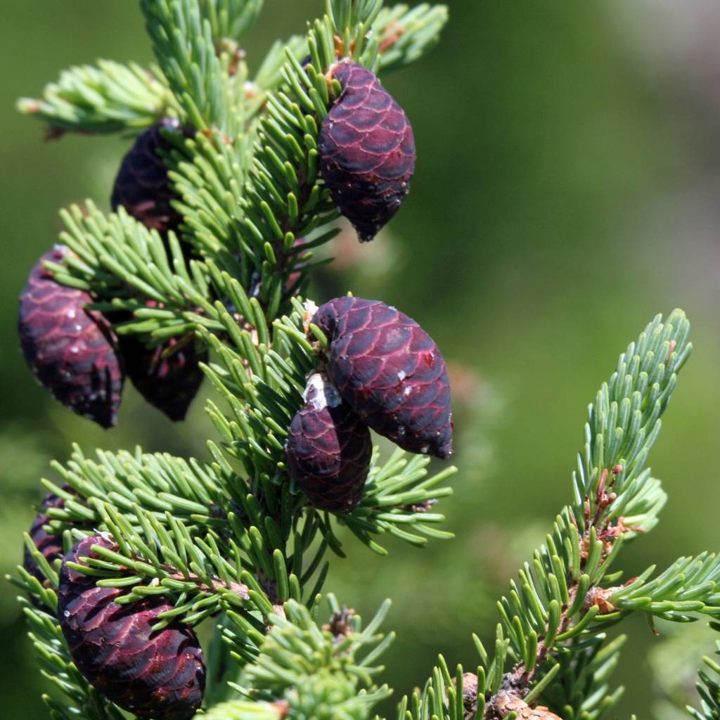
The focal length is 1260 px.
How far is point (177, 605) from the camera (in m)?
0.163
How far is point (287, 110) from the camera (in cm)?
17.6
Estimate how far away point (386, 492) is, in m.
0.178
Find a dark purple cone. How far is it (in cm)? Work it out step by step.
Pixel: (365, 150)
Opposite edges: (358, 65), (373, 237)
Size in the image = sqrt((373 - 358)^2 + (237 - 65)^2) = 173 px
Real size: about 2.3 cm
Depth = focal length * real size / size in the image = 1260 * 2.3 / 173 = 16.8 cm
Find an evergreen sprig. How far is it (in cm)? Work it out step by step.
Pixel: (102, 98)
Opposite edges: (17, 106), (171, 93)
Size in the image = sqrt((171 - 17)^2 + (106 - 93)^2) = 155 px
Real size: about 2.7 cm
Depth = focal length * real size / size in the image = 1260 * 2.7 / 155 = 21.9 cm
